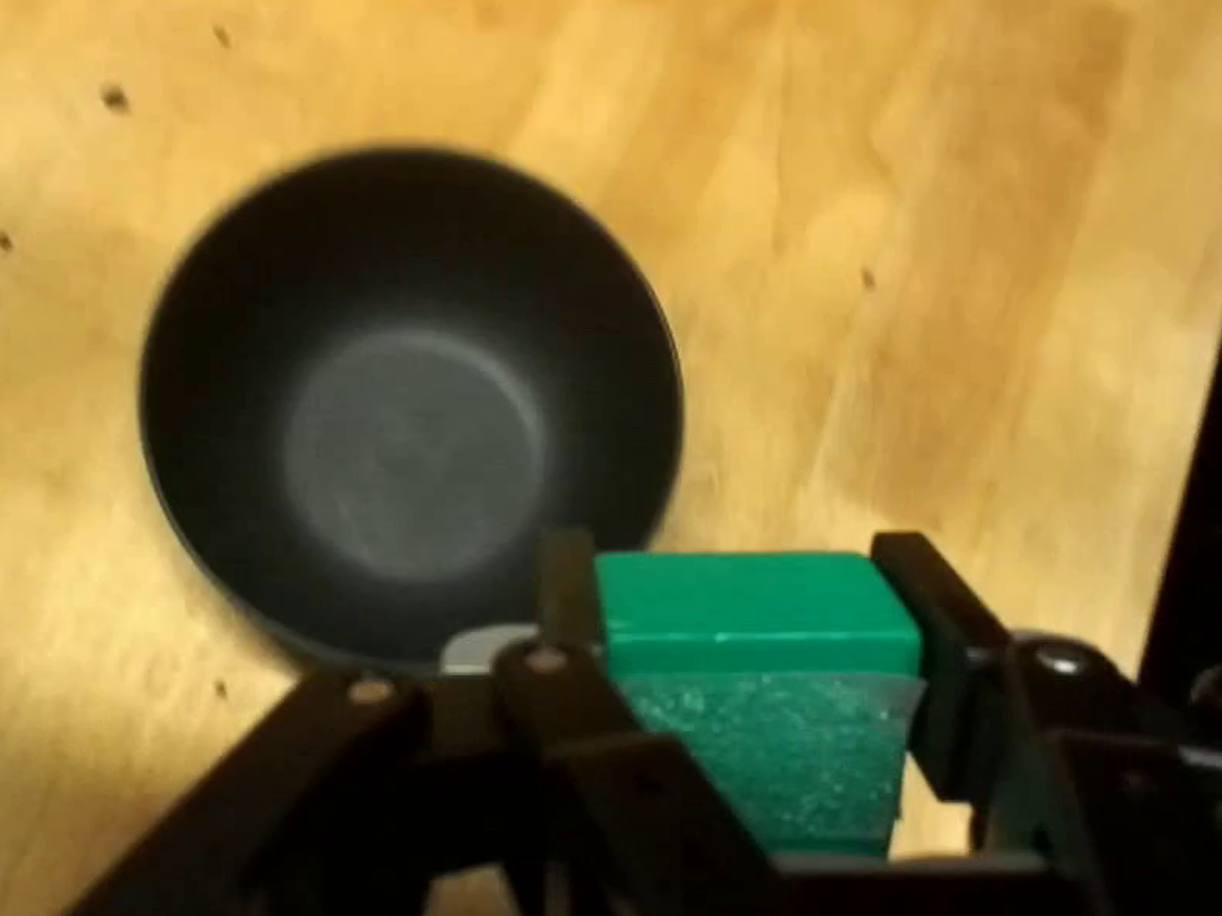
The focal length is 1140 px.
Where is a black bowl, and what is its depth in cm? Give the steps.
Pixel: (412, 399)
Opposite edges: (186, 542), (623, 251)
Apparent span = √((623 − 186)² + (542 − 251)²) = 525 px
Actual span ≈ 17.7 cm
Distance from the camera = focal length × actual span ÷ apparent span = 1140 × 17.7 ÷ 525 = 38.4 cm
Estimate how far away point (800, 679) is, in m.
0.143
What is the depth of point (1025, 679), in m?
0.123
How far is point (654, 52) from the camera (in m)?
0.481
